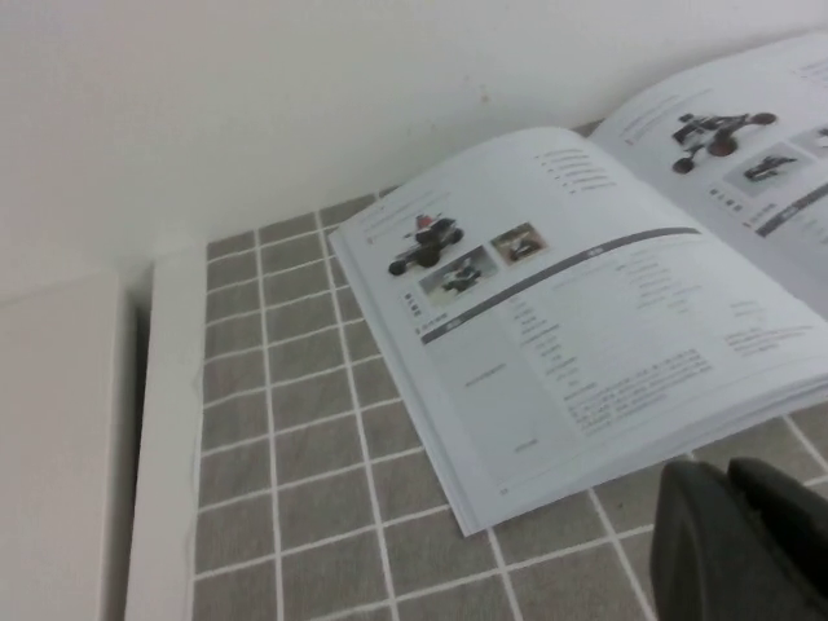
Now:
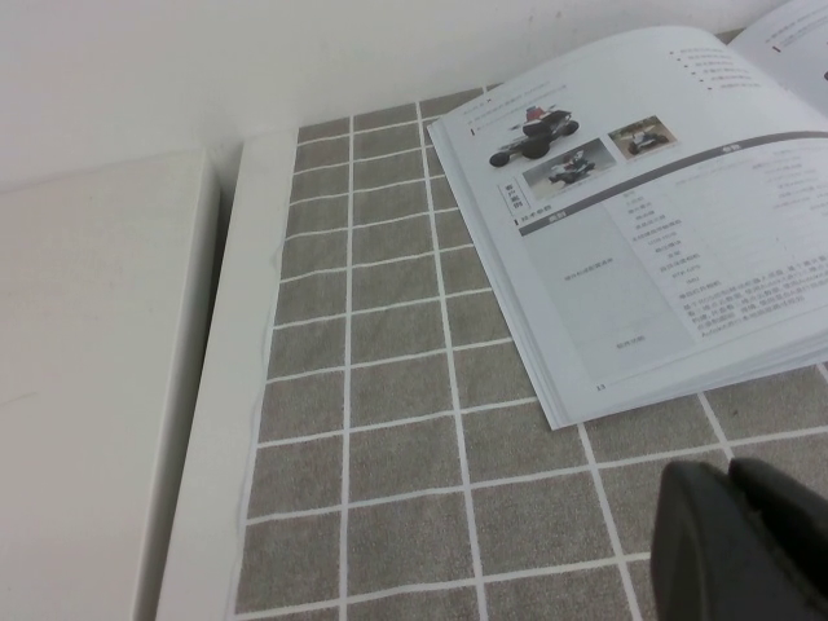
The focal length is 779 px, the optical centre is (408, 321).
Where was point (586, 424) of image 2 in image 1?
[494, 528]
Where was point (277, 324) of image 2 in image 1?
[204, 450]
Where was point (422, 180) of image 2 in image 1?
[328, 292]
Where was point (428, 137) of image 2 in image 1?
[330, 247]
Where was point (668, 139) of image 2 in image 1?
[541, 245]
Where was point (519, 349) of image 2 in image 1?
[430, 458]
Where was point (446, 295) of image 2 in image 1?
[361, 408]
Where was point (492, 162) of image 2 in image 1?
[390, 271]
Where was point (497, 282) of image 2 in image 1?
[406, 392]
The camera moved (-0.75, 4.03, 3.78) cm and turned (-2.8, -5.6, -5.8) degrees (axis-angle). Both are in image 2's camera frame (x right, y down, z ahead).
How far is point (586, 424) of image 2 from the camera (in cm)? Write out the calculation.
Same point in image 1: (494, 528)
Lens distortion: small
With the camera's turn undone = (494, 528) rotated by (2.8, 5.6, 5.8) degrees = (551, 502)
Parallax in y = 502 − 424 = 78 px
Pixels from centre = 502 − 321 = 181 px
Depth = (focal length × move down − pixels from centre × move ahead) / parallax = (779 × 4.03 − 181 × 3.78) / 78 = (3139.37 − 684.18) / 78 = 2455.19 / 78 = 31.5 cm
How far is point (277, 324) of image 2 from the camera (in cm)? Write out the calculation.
Same point in image 1: (204, 450)
Lens distortion: small
With the camera's turn undone = (204, 450) rotated by (2.8, 5.6, 5.8) degrees = (275, 392)
Parallax in y = 392 − 324 = 68 px
Pixels from centre = 392 − 321 = 71 px
Depth = (focal length × move down − pixels from centre × move ahead) / parallax = (779 × 4.03 − 71 × 3.78) / 68 = (3139.37 − 268.38) / 68 = 2870.99 / 68 = 42.2 cm
